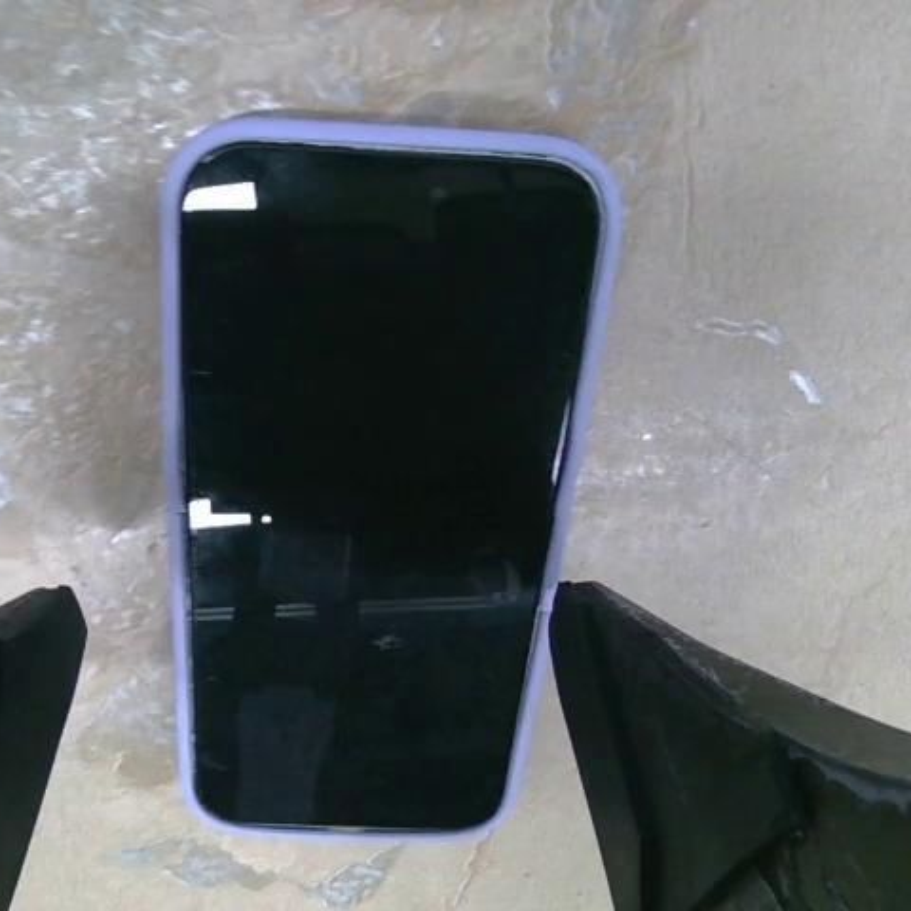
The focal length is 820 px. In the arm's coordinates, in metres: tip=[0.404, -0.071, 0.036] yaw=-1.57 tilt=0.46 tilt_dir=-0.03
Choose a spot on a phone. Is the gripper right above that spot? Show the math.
Phone: at (391, 255)
Going straight down, the gripper lands at: (320, 575)
Gap right in the picture ≈ 0.013 m
Gap up in the picture ≈ 0.060 m
Picture right, in the arm's axes = (cos(yaw), sin(yaw)) = (cos(-1.57), sin(-1.57)) = (0.001, -1.000)
Picture up, in the arm's axes = (-sin(yaw), cos(yaw)) = (1.000, 0.001)
Move = gap right * picture right + gap up * picture up = 0.013 * (0.001, -1.000) + 0.060 * (1.000, 0.001) = (0.060, -0.013) m
Goal = tip + move = (0.404, -0.071) + (0.060, -0.013) = (0.464, -0.084) m
Length of the move = sqrt(0.060^2 + (-0.013)^2) = 0.061 m
Lined up (within 0.02 m)? 0.061 >= 0.02, so no
